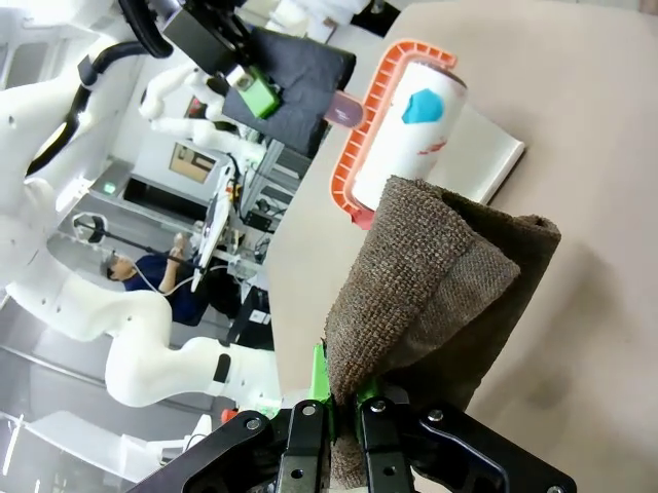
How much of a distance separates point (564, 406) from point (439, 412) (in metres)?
0.139

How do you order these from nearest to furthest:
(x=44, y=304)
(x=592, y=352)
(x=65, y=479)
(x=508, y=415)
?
(x=592, y=352) → (x=508, y=415) → (x=44, y=304) → (x=65, y=479)

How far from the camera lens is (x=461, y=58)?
0.384 meters

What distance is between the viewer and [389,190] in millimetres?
113

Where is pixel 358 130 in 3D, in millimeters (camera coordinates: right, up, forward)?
(21, 89, 262)

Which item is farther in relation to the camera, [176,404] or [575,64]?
[176,404]

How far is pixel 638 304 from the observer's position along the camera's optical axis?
155mm

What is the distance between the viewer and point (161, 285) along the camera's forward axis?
7.532 ft

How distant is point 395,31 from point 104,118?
14.960 feet

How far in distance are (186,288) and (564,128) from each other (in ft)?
7.954

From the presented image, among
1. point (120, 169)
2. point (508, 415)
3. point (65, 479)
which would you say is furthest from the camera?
point (120, 169)

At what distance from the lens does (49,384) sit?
7.621ft

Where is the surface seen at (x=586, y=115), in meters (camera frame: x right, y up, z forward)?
(0.188, 0.102, 0.216)

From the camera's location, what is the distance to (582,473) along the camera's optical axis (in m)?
0.147

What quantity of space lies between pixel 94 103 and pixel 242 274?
2884mm

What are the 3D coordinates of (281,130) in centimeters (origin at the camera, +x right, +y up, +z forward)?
(-3.7, 9.6, 28.0)

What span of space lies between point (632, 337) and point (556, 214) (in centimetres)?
10.4

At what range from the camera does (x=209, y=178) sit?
9.165 feet

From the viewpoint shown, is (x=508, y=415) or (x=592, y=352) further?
(x=508, y=415)

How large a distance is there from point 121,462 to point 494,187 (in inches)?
38.29

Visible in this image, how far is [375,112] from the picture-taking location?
0.251 m

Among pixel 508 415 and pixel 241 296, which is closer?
pixel 508 415

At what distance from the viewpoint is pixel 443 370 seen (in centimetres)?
14.3
